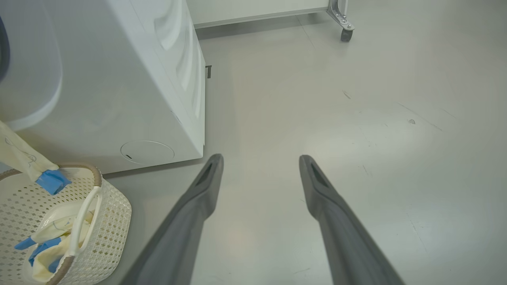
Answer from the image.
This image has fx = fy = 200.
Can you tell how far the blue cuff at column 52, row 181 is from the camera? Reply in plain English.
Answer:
Estimated at 32.5 centimeters.
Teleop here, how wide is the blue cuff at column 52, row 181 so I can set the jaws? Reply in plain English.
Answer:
4.1 centimeters or so.
